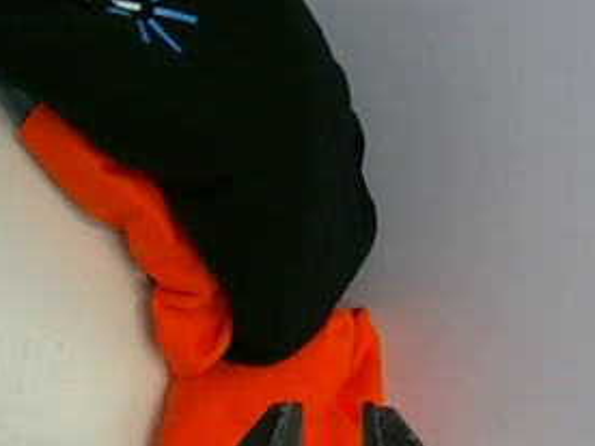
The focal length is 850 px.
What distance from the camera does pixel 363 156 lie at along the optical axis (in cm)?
54.5

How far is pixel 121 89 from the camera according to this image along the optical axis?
0.376m

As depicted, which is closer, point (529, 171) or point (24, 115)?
point (24, 115)

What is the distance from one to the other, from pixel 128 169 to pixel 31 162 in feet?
0.157

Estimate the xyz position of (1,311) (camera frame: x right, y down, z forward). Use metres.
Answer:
(-0.133, 0.040, 0.383)

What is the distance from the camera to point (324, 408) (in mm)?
462

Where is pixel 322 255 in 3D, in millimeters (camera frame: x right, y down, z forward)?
(13, 17, 435)

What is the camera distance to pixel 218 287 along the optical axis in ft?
1.399

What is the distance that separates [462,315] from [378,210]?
0.297ft

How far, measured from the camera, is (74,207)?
42.8cm

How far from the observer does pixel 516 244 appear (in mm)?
491

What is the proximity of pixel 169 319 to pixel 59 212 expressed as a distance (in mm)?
75

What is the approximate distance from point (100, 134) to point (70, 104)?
18mm

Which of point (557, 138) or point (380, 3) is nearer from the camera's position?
point (557, 138)

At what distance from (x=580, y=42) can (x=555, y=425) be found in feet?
0.712

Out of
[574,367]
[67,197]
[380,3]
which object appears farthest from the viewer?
[380,3]

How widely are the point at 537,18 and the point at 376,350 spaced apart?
0.218m

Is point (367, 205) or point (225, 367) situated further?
point (367, 205)

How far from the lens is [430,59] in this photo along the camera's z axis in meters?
0.541

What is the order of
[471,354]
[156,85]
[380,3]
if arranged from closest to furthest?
[156,85], [471,354], [380,3]

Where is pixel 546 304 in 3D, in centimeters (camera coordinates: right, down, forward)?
(14.2, 4.7, 47.6)

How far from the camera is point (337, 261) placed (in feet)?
1.493

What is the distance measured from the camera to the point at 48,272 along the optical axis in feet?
1.339
